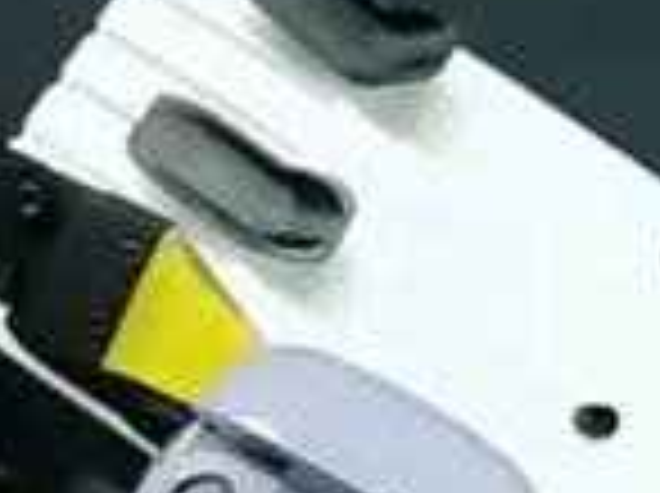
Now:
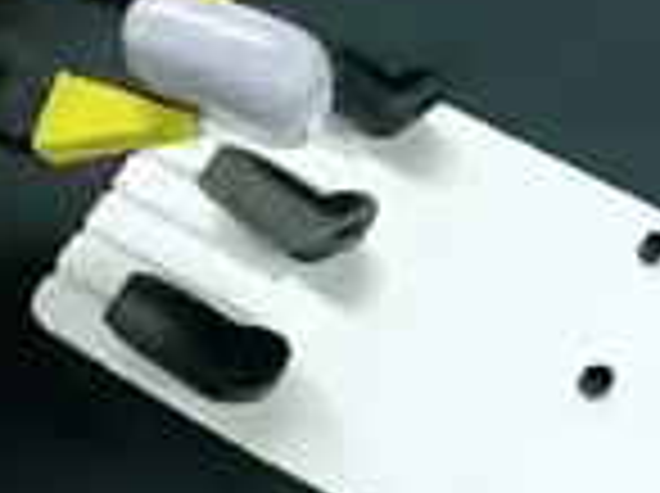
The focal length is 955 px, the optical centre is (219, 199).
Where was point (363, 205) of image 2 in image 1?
[339, 207]
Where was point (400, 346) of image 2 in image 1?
[370, 362]
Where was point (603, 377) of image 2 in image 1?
[605, 418]
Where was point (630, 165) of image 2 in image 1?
out of view
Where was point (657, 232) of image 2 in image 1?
out of view
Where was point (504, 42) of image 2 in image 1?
out of view
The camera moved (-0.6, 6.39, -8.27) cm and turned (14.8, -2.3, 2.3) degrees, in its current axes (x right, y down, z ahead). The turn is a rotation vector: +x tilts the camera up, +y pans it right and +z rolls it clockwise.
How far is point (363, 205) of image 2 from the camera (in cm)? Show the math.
Same point in image 1: (339, 207)
Lens distortion: small
Corrected for the turn = (339, 207) rotated by (-14.8, 2.3, -2.3) degrees = (389, 455)
Disparity in y = 455 - 205 = 250 px
Pixels from centre = 455 - 199 = 256 px
Depth = (focal length · move down - pixels from centre · move ahead) / disparity = (955 · 6.39 - 256 · (-8.27)) / 250 = (6102.45 - (-2117.12)) / 250 = 8219.57 / 250 = 32.9 cm
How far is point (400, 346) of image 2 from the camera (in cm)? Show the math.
Same point in image 1: (370, 362)
Lens distortion: small
Corrected for the turn = (370, 362) rotated by (-14.8, 2.3, -2.3) degrees = (436, 628)
Disparity in y = 628 - 346 = 282 px
Pixels from centre = 628 - 199 = 429 px
Depth = (focal length · move down - pixels from centre · move ahead) / disparity = (955 · 6.39 - 429 · (-8.27)) / 282 = (6102.45 - (-3547.83)) / 282 = 9650.28 / 282 = 34.2 cm
